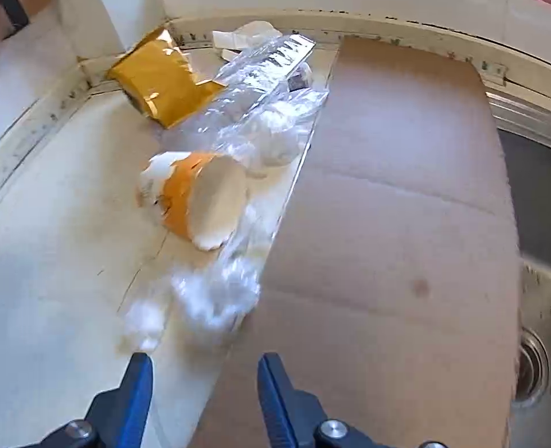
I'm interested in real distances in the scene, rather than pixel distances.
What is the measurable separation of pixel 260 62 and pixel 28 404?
0.318 metres

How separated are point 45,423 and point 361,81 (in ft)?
1.265

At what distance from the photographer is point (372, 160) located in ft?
0.831

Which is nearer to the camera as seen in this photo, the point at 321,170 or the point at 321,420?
the point at 321,420

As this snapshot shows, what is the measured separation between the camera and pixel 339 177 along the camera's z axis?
0.246m

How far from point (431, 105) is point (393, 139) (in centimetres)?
7.3

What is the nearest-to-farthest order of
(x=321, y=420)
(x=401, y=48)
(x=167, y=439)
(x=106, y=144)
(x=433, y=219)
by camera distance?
(x=321, y=420) → (x=167, y=439) → (x=433, y=219) → (x=106, y=144) → (x=401, y=48)

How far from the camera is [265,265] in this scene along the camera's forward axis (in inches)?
8.23

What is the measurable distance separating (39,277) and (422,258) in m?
0.279

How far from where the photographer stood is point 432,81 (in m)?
0.319

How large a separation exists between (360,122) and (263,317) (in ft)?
0.599

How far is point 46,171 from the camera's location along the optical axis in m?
0.316

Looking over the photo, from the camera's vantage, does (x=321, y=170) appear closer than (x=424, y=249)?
No

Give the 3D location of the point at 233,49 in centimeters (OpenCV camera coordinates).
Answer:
(-3.9, -20.2, 36.8)

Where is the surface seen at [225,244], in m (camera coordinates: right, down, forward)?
(-0.033, 0.013, 0.230)

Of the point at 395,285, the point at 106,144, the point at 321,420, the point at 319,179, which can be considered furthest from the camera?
the point at 106,144

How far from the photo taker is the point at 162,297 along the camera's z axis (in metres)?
0.210

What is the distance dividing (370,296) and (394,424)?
0.233ft

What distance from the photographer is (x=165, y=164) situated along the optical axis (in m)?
0.206

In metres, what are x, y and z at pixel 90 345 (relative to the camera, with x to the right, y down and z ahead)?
(-0.117, 0.077, 0.193)

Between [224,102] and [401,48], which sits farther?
[401,48]

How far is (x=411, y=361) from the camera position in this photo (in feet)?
0.543

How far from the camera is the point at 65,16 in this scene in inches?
13.39
